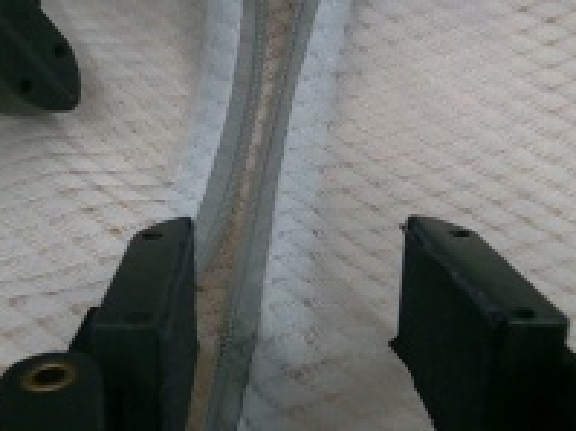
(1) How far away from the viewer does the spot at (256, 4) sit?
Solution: Around 16.0 centimeters.
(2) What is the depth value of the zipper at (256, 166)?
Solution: Roughly 14.3 centimeters.
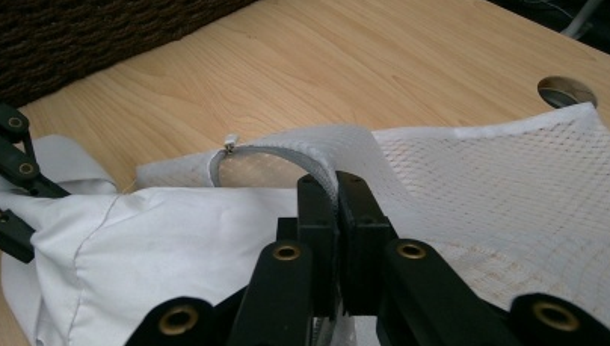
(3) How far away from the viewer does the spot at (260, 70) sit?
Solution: Around 32.4 centimeters.
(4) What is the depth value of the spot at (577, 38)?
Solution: Roughly 140.5 centimeters.
